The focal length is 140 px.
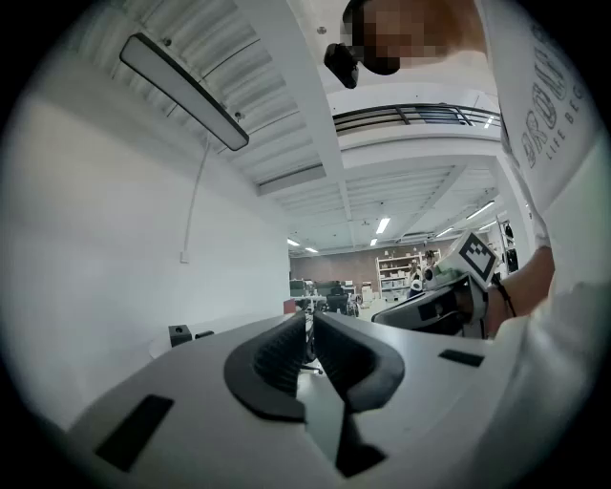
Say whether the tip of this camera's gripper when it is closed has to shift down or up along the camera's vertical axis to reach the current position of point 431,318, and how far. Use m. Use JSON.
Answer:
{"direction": "down", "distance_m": 0.033}

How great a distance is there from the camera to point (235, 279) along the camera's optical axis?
4.886 feet

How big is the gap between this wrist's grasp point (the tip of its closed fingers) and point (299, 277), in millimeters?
5448

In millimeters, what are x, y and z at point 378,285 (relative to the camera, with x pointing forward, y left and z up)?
(4859, -2680, -1560)

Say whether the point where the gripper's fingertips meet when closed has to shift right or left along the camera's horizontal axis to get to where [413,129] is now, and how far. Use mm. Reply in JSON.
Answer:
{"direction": "right", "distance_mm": 1268}

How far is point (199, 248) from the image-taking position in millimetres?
1123

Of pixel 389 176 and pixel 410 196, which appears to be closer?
pixel 389 176

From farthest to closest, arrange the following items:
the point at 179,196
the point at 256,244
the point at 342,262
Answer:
the point at 342,262
the point at 256,244
the point at 179,196

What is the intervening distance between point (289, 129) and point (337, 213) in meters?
2.318

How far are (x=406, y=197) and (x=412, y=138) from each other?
159.2cm

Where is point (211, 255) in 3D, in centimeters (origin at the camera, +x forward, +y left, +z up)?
(124.3, 90.8, -12.3)

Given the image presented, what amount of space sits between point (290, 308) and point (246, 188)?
219.9cm

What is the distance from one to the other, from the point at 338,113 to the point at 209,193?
227.3 cm

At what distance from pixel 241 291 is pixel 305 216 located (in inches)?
92.37

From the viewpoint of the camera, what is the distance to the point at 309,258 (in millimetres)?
5516

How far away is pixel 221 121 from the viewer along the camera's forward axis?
74.4 cm

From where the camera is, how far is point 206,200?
1.241m

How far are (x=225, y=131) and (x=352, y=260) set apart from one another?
5.215 meters

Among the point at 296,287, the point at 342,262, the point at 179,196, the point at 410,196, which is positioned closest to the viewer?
the point at 179,196

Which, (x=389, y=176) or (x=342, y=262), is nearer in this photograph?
(x=389, y=176)

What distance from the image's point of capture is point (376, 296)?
4974mm

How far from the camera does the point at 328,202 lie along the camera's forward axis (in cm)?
280.6

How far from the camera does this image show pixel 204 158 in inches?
47.32

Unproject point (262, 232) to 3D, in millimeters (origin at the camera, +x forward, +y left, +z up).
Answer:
(2091, 651, 153)

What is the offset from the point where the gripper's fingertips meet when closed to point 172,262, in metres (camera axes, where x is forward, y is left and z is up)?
(0.762, 1.038, -0.097)

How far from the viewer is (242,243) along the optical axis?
1.687 meters
